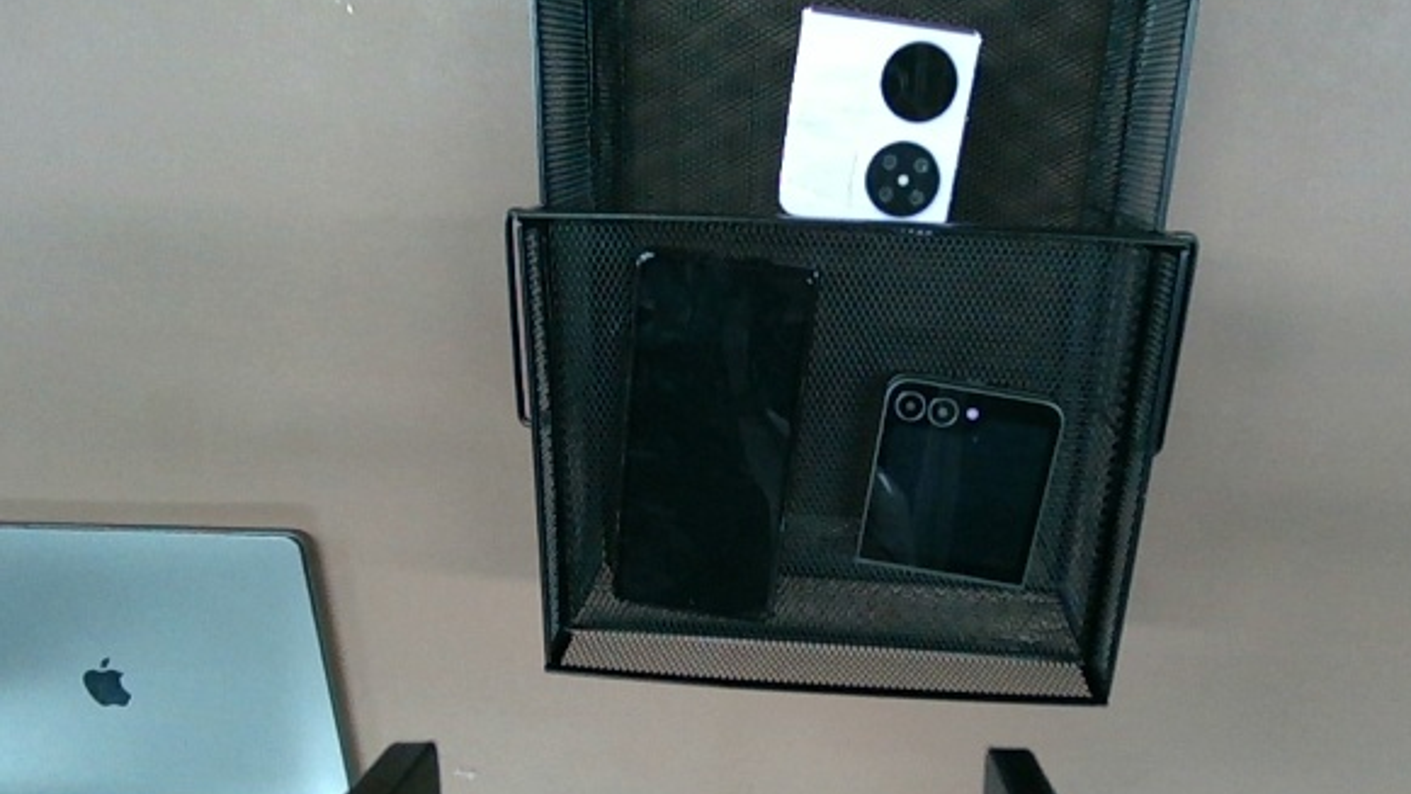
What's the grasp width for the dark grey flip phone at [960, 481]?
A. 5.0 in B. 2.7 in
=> B
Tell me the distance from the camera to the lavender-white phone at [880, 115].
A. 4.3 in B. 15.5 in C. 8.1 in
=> B
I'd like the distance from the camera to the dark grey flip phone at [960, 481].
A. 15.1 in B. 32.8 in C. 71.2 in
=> A
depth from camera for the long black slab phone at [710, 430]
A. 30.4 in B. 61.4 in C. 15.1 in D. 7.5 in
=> C
